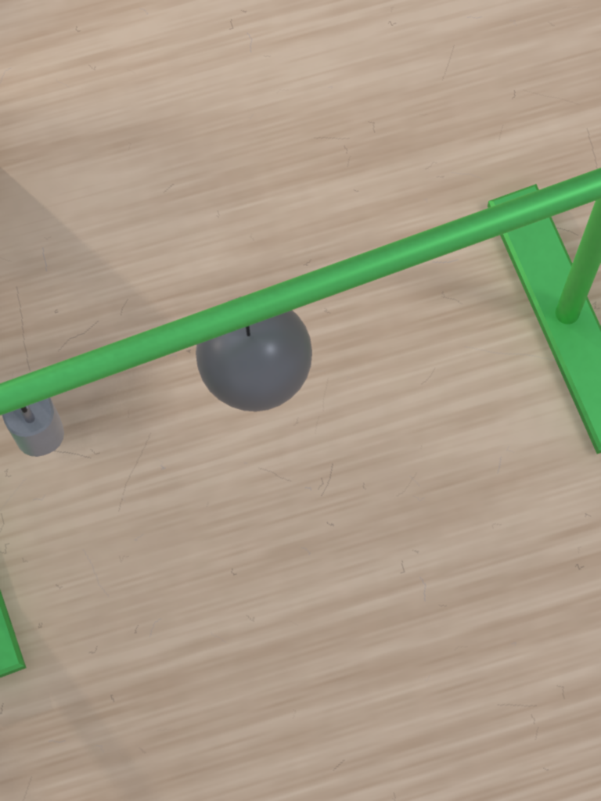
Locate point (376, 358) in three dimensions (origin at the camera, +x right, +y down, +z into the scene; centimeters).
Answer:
(4.3, -2.4, 101.0)

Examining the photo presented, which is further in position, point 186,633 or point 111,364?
point 186,633

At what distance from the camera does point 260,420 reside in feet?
3.284

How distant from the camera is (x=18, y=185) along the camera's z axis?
1044 millimetres

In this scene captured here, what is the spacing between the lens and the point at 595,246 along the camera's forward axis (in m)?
0.888

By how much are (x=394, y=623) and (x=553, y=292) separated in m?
0.209

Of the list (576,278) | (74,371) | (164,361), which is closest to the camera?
(74,371)

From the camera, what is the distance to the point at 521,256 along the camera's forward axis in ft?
3.327

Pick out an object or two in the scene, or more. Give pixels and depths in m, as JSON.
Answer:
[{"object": "plug", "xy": [36, 428], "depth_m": 0.836}]

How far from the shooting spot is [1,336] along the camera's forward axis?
1.018 m

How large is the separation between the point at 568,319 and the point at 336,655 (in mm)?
228

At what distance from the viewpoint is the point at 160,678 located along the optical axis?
0.960 metres

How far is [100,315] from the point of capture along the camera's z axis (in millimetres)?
1020

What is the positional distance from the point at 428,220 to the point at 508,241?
4.9cm

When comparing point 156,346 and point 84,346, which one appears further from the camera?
point 84,346

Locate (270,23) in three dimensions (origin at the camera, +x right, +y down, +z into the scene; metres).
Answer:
(-0.018, -0.228, 1.073)

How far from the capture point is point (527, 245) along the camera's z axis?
3.333 ft

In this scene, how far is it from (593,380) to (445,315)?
0.303ft
